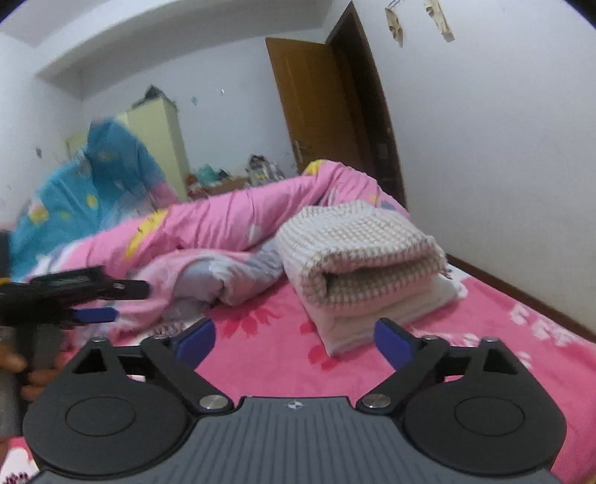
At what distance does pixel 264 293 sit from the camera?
0.67 m

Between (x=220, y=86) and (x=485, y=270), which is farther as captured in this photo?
(x=220, y=86)

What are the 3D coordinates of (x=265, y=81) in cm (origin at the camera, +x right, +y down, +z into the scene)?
(-29.2, -173.5, 238.5)

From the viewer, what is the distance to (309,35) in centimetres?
229.1

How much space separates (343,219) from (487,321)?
0.31 m

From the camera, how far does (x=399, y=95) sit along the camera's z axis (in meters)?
1.58

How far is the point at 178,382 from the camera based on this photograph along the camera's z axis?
63 mm

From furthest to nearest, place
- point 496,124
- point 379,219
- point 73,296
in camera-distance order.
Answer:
1. point 496,124
2. point 379,219
3. point 73,296

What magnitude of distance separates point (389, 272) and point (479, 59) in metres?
1.20

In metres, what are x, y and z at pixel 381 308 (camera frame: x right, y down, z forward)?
(0.137, 0.084, 0.415)

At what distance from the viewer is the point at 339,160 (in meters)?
2.53

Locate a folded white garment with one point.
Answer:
[369,328]

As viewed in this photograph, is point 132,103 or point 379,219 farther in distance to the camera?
point 132,103

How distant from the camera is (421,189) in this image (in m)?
1.75

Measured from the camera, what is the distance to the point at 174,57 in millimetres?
2125

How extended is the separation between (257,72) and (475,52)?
2.17 metres

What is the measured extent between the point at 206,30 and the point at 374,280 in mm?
3080

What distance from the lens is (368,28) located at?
4.998 feet
